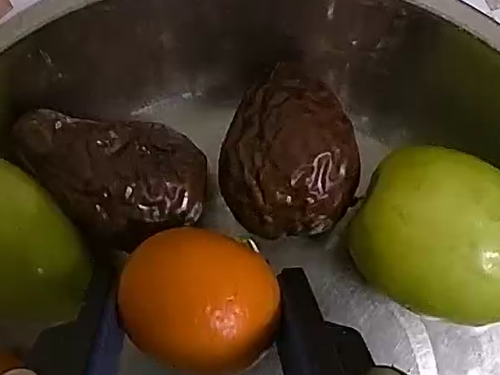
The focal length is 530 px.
(1) If pixels are streamed from the bottom row upward, does the larger green fruit at [448, 234] arrive after the orange at [199, 301]?
Solution: Yes.
(2) If the wrist camera rolled 180 degrees about its lens axis, on which side of the larger green fruit at [448, 234] would the orange at [199, 301] appear, right or left?
Solution: Right.
(3) Measuring horizontal pixel position from the image's left edge, is the larger green fruit at [448, 234] nearer to that edge than the orange at [199, 301]?
Solution: No.
(4) If a loop walks image rows from top to bottom, which of the orange at [199, 301] or the larger green fruit at [448, 234] does it hit first?
Solution: The larger green fruit.
